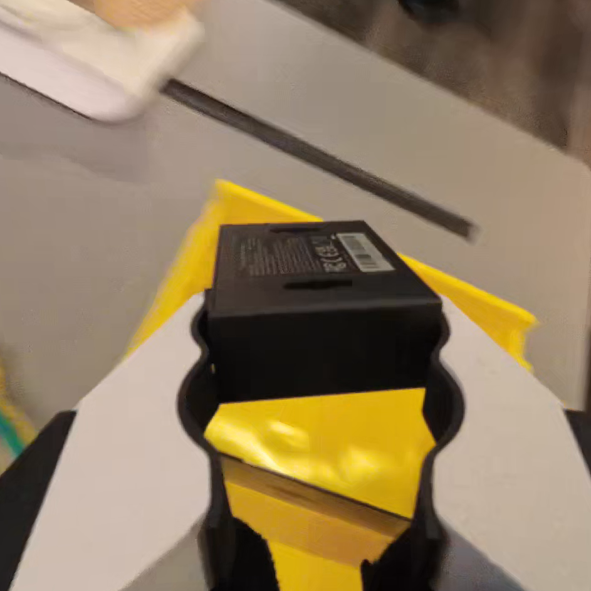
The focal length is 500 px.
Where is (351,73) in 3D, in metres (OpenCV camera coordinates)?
(0.061, -0.220, 0.537)

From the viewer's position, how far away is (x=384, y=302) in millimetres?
115

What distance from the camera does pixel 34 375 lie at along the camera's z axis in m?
0.325

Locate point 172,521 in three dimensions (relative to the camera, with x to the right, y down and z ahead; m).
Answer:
(-0.017, 0.032, 0.070)

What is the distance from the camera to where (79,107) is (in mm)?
427

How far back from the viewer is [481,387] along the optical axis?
0.092 m

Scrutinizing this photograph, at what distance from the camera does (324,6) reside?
1.695 m

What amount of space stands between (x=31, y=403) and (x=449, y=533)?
1.029 ft

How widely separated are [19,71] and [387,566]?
45.7 centimetres

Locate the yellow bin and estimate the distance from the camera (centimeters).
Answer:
(311,450), 33.9 centimeters

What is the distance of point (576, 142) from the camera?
170.4cm

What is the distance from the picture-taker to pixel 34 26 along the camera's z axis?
0.448 metres

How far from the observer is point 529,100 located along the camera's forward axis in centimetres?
174.5
